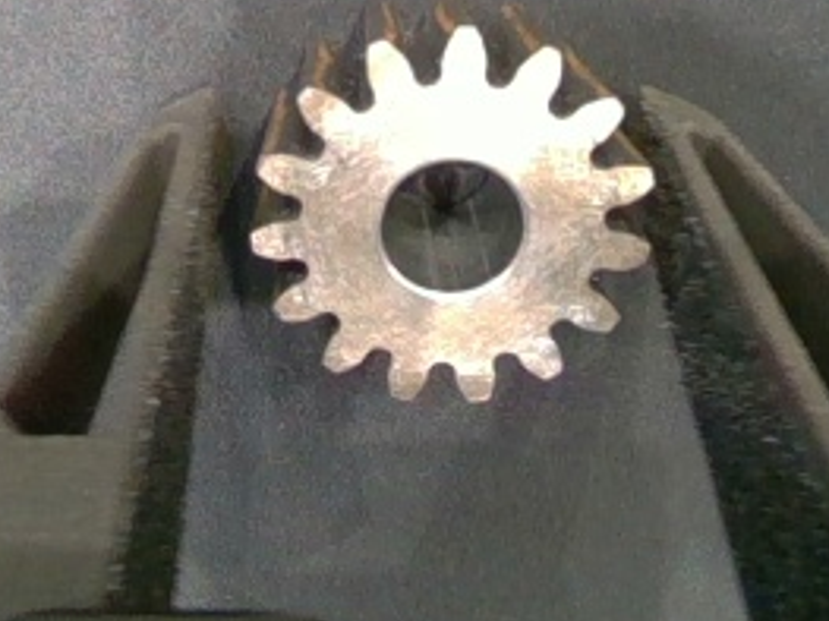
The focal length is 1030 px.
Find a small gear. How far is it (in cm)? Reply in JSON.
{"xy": [446, 137], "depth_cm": 10.1}
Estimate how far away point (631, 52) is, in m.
0.12
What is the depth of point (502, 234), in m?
0.11
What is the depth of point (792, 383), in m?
0.08
